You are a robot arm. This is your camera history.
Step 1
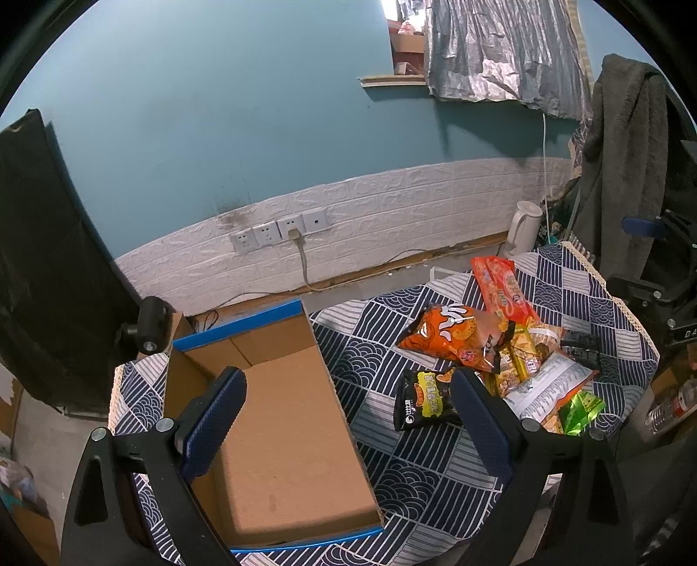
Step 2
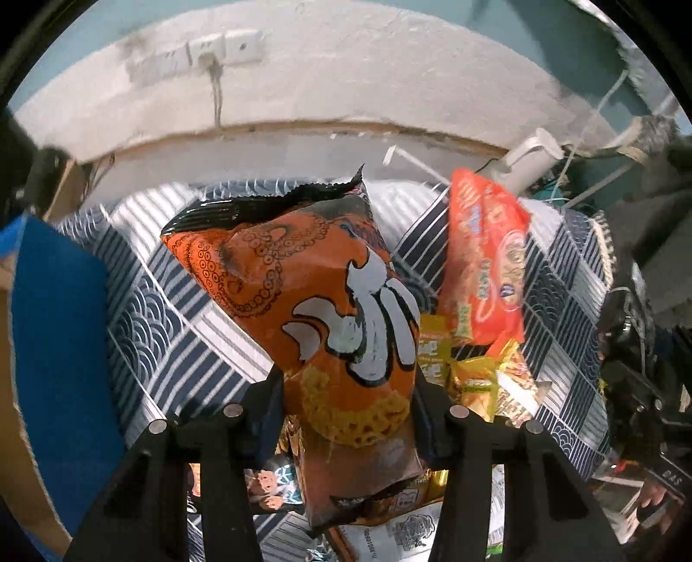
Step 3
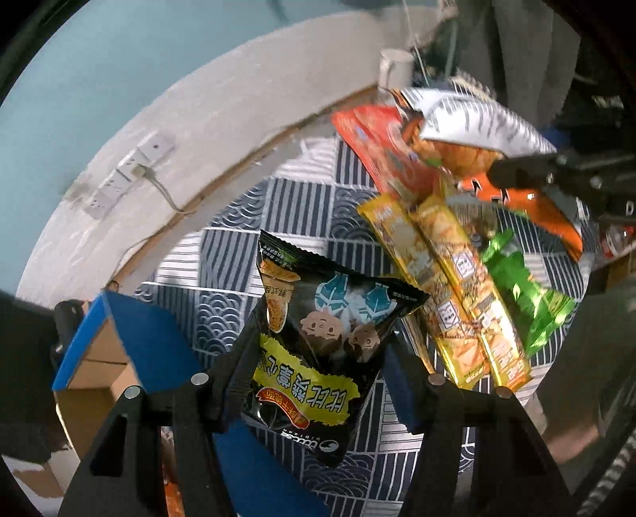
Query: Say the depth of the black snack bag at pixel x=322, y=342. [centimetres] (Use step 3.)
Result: 10.0
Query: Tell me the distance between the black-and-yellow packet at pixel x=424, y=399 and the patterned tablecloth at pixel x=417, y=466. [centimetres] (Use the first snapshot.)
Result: 8.9
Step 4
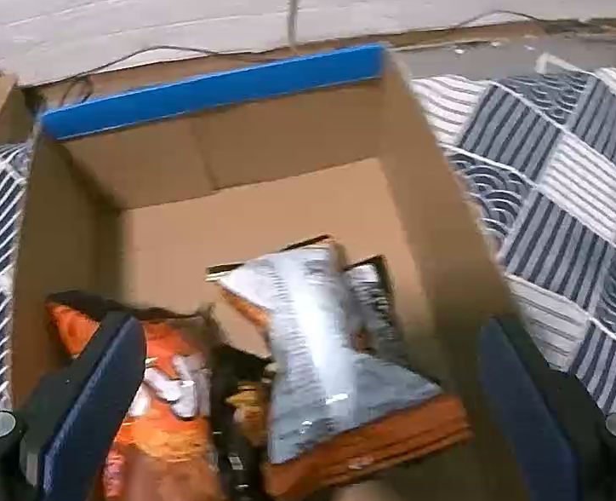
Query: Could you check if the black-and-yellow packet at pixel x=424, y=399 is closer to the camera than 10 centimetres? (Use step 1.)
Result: no
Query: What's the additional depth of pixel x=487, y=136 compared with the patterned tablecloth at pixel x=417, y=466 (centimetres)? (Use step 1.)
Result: 47.9
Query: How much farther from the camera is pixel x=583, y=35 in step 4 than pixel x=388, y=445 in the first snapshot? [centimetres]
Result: 63.9
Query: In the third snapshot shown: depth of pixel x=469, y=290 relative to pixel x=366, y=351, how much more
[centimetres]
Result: 9.6
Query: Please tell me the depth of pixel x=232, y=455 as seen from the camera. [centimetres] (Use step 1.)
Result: 31.5
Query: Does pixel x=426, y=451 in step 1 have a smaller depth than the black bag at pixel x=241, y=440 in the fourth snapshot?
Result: no
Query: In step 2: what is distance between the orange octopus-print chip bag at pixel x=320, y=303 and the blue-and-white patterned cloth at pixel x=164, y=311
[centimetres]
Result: 14.7
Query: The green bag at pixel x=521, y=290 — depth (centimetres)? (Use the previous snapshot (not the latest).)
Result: 16.8
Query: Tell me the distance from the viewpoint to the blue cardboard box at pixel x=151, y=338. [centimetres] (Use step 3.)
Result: 18.9
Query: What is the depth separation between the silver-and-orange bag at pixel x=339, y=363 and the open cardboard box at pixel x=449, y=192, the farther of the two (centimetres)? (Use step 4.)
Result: 4.1
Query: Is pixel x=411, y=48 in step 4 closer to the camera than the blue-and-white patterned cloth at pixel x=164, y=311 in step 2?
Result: no
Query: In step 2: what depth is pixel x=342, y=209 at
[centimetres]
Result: 9.2
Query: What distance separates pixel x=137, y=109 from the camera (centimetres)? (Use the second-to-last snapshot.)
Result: 39.1
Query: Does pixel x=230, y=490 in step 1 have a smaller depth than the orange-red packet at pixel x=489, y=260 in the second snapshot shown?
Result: no
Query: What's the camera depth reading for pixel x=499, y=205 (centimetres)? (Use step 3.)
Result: 11.8
